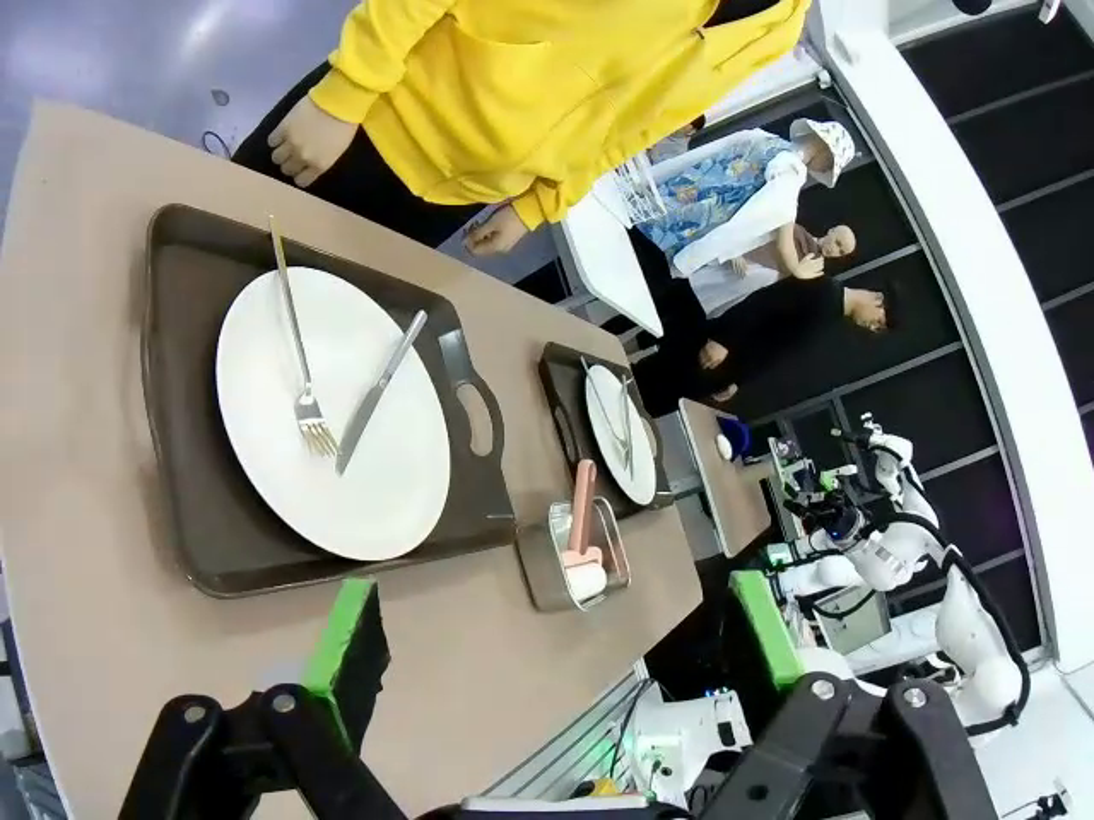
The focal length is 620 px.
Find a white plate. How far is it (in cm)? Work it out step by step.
Pixel: (636, 482)
Endpoints: (593, 365), (648, 502)
Apparent span = √((648 − 593)² + (502 − 365)²) = 148 px
Physical span ≈ 25.6 cm
Depth = focal length × physical span / apparent span = 620 × 25.6 / 148 = 107.2 cm
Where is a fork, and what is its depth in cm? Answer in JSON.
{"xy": [313, 426], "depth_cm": 46.3}
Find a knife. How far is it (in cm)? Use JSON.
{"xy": [366, 409], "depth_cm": 52.1}
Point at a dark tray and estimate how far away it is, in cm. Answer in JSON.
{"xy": [236, 550], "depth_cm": 37.6}
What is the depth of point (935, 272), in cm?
382.6
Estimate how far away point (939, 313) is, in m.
3.882
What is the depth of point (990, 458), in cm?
367.8
